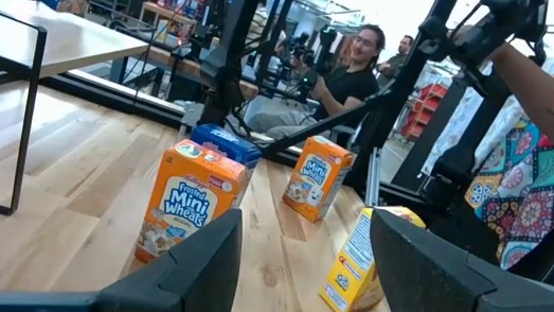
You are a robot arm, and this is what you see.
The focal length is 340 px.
I need to know: is point [229, 17] nearer the camera than point [83, 184] is? True or false?
False.

Need depth of point [51, 203] from the camera. In millimeters, please.
Looks like 369 millimeters.

Tell me if point [133, 186] is nearer to the camera than 1000 millimeters. True or false?
True.

Looking at this photo, is point [177, 141] farther from the camera than point [485, 235]? True or false?
False.

